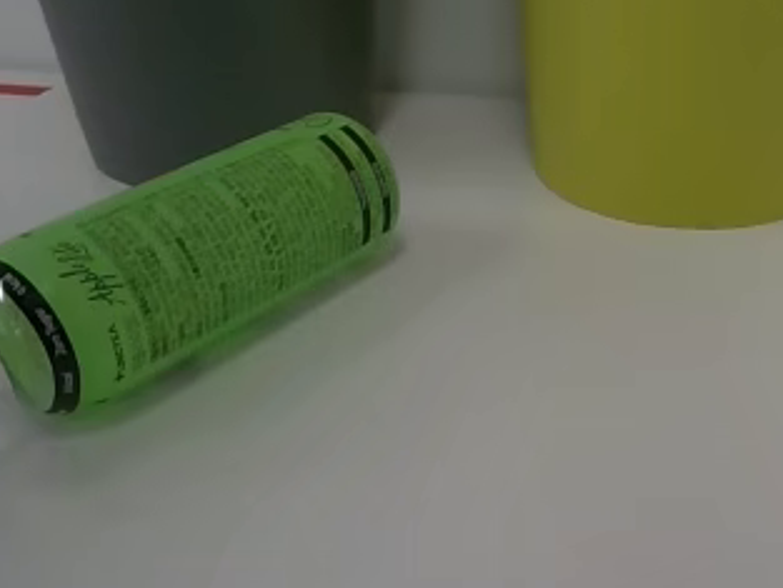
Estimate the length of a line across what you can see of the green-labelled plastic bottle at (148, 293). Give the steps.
Real size: about 6.2 cm
Endpoints: (109, 199), (180, 368)
Size in pixels = sqrt((180 - 109)^2 + (368 - 199)^2) = 183 px
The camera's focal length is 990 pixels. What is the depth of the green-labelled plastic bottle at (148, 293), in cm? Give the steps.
Distance = focal length * real size / size in pixels = 990 * 6.2 / 183 = 33.5 cm
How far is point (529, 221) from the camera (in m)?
0.477
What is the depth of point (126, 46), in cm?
45.5
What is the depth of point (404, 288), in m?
0.419
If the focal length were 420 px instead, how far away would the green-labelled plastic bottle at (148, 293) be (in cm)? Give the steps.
Distance = focal length * real size / size in pixels = 420 * 6.2 / 183 = 14.2 cm
